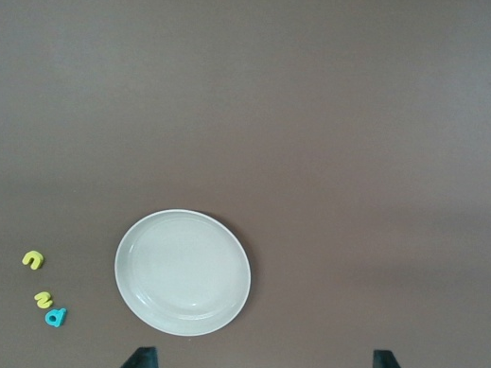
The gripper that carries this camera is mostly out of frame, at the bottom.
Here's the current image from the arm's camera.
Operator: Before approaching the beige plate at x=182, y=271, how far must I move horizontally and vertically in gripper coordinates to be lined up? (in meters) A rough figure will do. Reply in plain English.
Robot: To center the beige plate at x=182, y=271 on the tool axis, the gripper moves 0.15 meters left and 0.06 meters down.
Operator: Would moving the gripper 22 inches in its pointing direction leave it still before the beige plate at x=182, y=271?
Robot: no
